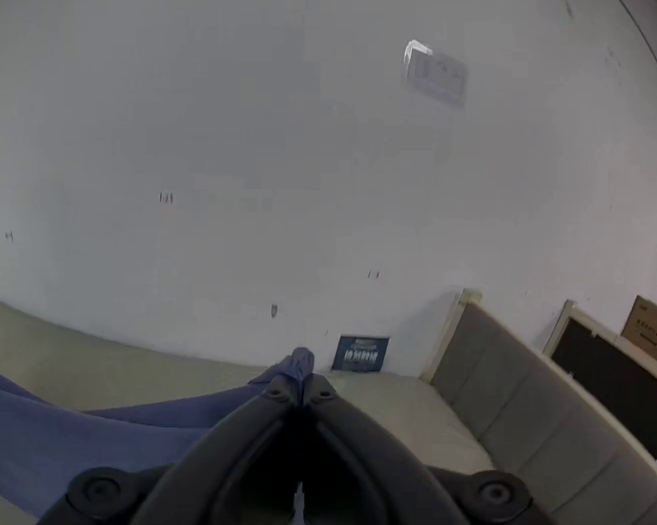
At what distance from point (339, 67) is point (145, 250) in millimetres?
716

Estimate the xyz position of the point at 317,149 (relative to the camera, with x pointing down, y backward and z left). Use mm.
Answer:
(-287, -687, 24)

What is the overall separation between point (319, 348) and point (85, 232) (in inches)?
31.70

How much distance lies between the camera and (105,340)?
673 mm

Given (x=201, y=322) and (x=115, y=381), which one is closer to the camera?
(x=115, y=381)

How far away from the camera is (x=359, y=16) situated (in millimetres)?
579

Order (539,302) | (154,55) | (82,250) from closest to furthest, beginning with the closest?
(154,55), (82,250), (539,302)

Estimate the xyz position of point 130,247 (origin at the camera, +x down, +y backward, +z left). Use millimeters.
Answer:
(-40, -655, 545)

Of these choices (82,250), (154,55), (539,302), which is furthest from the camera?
(539,302)

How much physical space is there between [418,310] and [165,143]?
2.968 feet

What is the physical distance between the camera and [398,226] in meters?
0.80

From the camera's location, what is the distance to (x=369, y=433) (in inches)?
2.74

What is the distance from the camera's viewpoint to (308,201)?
28.59 inches

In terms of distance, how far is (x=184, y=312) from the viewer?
0.75m

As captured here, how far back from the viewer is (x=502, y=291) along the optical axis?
3.235 ft

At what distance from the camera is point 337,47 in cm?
60.3

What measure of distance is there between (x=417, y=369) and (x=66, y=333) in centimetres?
122.9

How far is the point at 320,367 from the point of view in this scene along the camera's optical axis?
2.982ft

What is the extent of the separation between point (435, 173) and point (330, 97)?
36.8 cm

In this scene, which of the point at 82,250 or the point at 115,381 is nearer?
the point at 115,381

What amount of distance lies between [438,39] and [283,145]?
58.3 centimetres

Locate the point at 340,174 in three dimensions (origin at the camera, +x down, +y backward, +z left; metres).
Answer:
(-0.231, -0.720, -0.034)

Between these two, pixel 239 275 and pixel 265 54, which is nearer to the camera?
pixel 265 54
